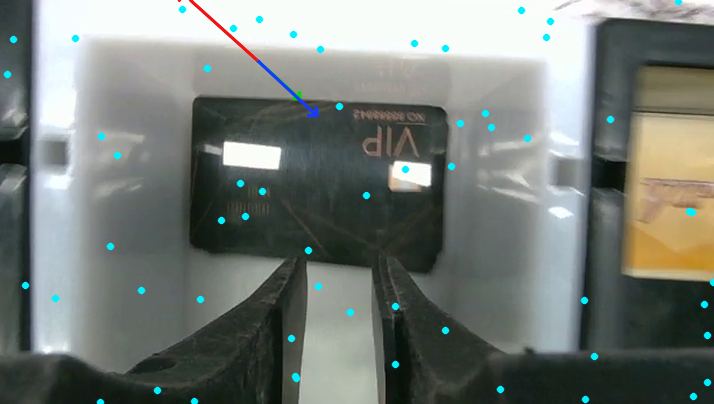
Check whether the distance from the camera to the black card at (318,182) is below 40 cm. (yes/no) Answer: Yes.
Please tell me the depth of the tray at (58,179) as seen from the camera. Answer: Approximately 11.0 cm.
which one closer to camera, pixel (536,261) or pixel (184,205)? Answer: That would be pixel (536,261).
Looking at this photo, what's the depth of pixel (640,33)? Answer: 11.5 cm from the camera.
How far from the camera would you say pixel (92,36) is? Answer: That's 11.0 cm.
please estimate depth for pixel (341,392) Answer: The depth is 19.3 cm.
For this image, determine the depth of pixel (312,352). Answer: Maybe 19.2 cm.
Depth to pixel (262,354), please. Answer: Estimated at 8.3 cm.
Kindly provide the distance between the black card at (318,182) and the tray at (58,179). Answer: Estimated: 8.8 cm.
